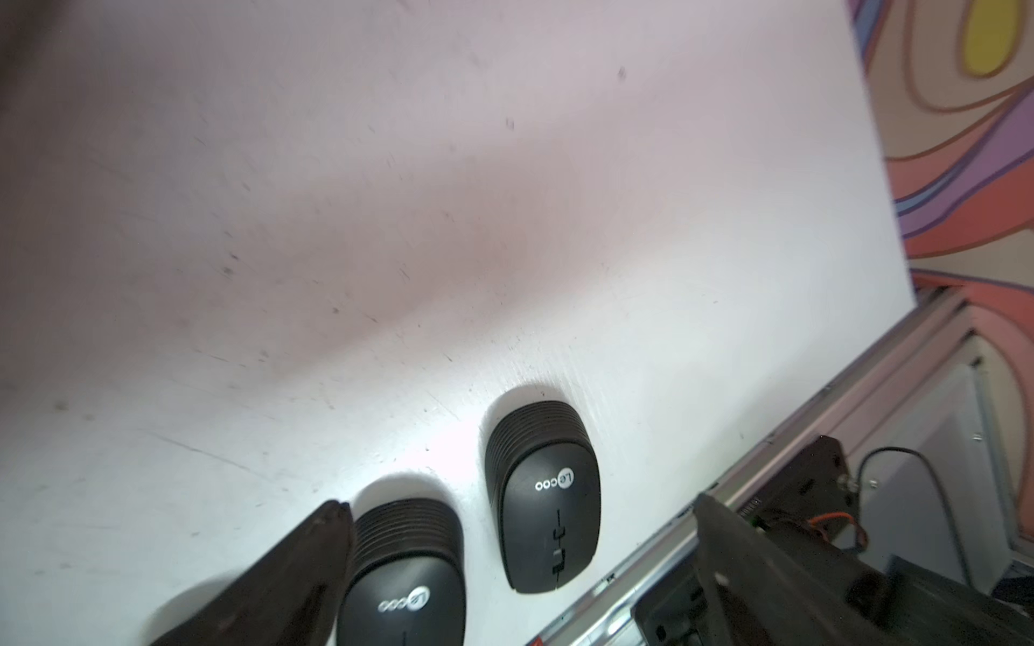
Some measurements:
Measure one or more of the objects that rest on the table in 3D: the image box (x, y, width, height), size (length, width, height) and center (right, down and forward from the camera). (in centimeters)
1. black computer mouse: [485, 401, 116, 192]; [9.3, 5.7, 2.6]; [1.4, 8.7, 19.7] cm

